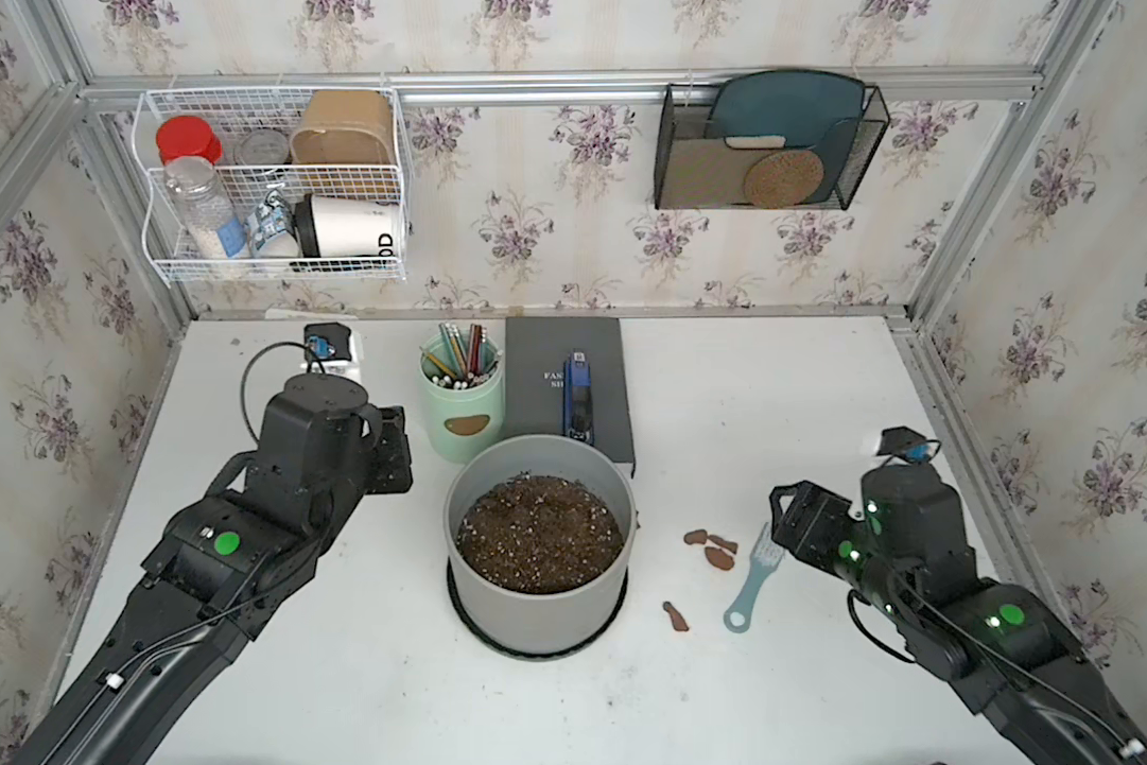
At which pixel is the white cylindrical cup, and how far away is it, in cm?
(325, 228), 94.2 cm
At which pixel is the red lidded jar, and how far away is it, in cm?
(183, 136), 93.2 cm
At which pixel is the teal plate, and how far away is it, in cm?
(814, 110), 95.0 cm
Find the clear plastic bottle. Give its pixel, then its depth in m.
(202, 216), 0.922 m
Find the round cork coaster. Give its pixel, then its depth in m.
(777, 180), 0.992 m
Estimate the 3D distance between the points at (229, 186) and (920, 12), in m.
0.858
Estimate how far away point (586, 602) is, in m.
0.745
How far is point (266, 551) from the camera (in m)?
0.473
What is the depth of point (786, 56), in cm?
97.3
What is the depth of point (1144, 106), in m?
0.842
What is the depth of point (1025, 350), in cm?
105.7
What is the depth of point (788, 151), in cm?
95.8
